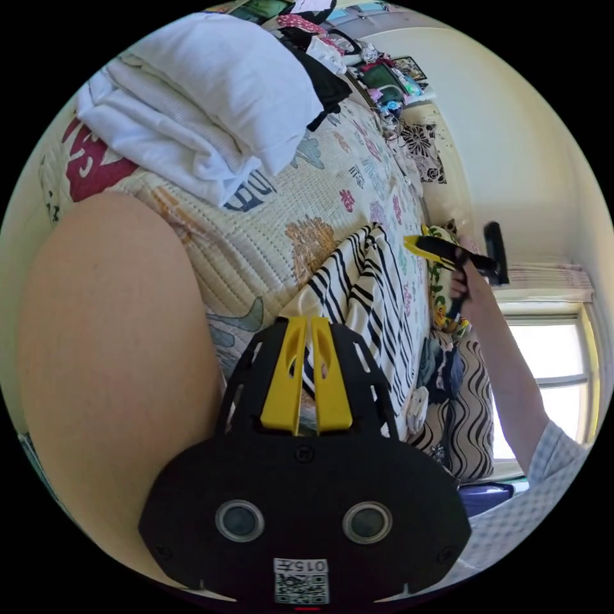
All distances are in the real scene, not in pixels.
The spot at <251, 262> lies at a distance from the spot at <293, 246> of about 2.4 inches.
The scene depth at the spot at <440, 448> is 31.2 inches.
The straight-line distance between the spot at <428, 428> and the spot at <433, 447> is 5.6 inches.
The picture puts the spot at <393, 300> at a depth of 17.0 inches.
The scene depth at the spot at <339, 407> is 2.6 inches.
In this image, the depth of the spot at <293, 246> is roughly 7.8 inches.
